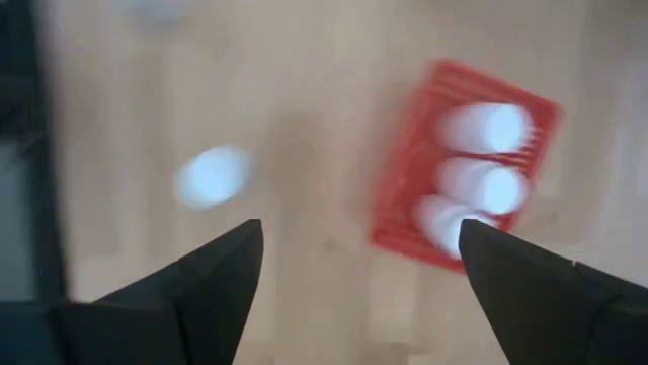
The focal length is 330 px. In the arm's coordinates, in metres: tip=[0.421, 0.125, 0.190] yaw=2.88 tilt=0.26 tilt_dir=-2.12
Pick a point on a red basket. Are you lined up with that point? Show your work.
Red basket: at (458, 86)
Going straight down, the gripper lands at: (321, 180)
Error right in the picture ~ 0.124 m
Error up in the picture ~ 0.085 m
Picture right, in the arm's axes = (cos(yaw), sin(yaw)) = (cos(2.88), sin(2.88)) = (-0.966, 0.259)
Picture up, in the arm's axes = (-sin(yaw), cos(yaw)) = (-0.259, -0.966)
Move = error right * picture right + error up * picture up = 0.124 * (-0.966, 0.259) + 0.085 * (-0.259, -0.966) = (-0.142, -0.050) m
Target = tip + move = (0.421, 0.125) + (-0.142, -0.050) = (0.279, 0.075) m
Distance to move = sqrt((-0.142)**2 + (-0.050)**2) = 0.151 m
Lined up (within 0.02 m)? 0.151 >= 0.02, so no
